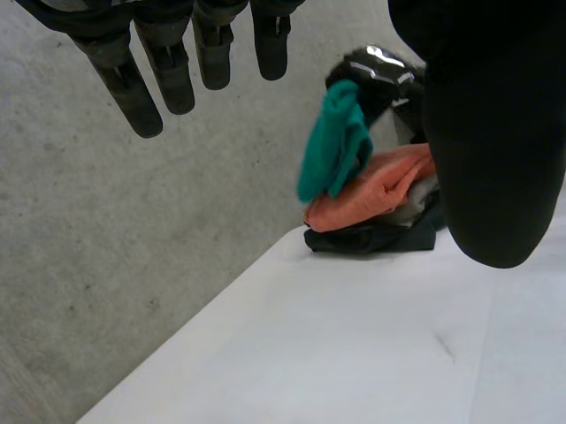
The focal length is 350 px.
Distance from camera: which is greater, the surface at (189, 357) or the surface at (384, 345)?
the surface at (189, 357)
Identify the one closer to the camera: the surface at (259, 250) or the surface at (68, 60).
the surface at (68, 60)
Depth to the surface at (254, 348), please. No need to be exact.
492 mm
Need depth of the surface at (338, 235) from the camera. No need to be exact.
628 mm
How far is the surface at (243, 26) from me, looking through this camera? No need to be exact.
985 mm
Estimate the true distance between the surface at (243, 26) and the surface at (338, 235). No need to be exact.
709 mm
Give the 3D distance separating the surface at (259, 250) and the surface at (68, 60). No need to be exact.
558 mm
